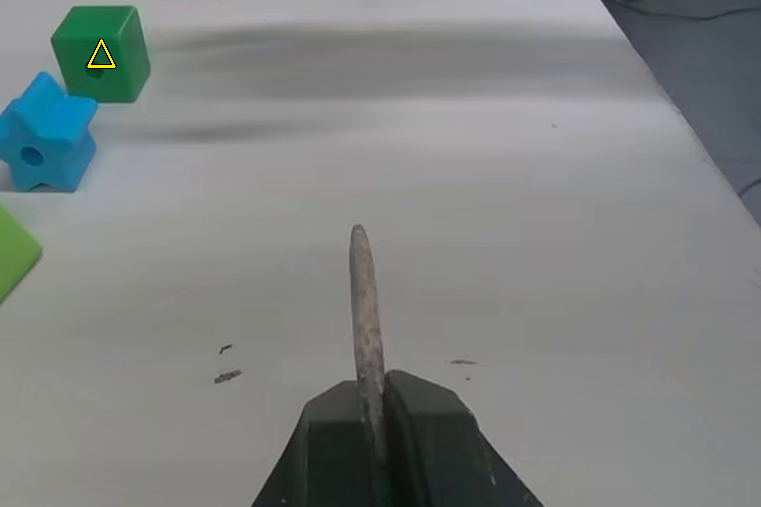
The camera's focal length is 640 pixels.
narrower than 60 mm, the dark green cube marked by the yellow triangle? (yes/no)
Yes
